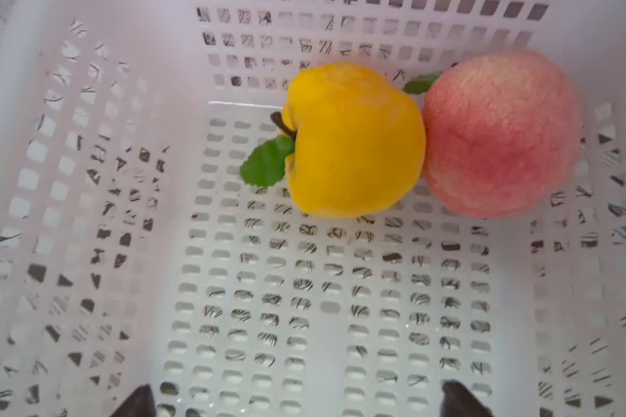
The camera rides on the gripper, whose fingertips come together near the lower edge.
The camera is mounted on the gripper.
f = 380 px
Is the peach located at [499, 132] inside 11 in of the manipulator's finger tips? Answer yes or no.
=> Yes.
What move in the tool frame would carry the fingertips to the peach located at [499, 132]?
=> Right: 3.2 in, up: 1.5 in, forward: 3.5 in.
